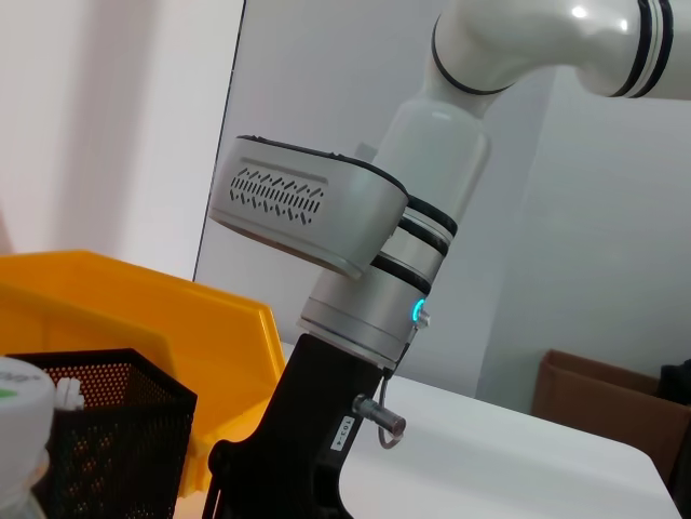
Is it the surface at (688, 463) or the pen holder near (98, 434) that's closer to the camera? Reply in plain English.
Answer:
The pen holder near (98, 434), I think.
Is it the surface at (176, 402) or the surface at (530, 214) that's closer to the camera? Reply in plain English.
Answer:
The surface at (176, 402), I think.
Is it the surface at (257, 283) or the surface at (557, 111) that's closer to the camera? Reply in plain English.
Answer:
The surface at (257, 283), I think.
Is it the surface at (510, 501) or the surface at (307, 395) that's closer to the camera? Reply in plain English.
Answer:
The surface at (307, 395), I think.
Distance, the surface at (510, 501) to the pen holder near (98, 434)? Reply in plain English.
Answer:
Approximately 37.5 centimetres.
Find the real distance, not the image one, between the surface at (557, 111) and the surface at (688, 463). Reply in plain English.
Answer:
My estimate is 137.9 centimetres.
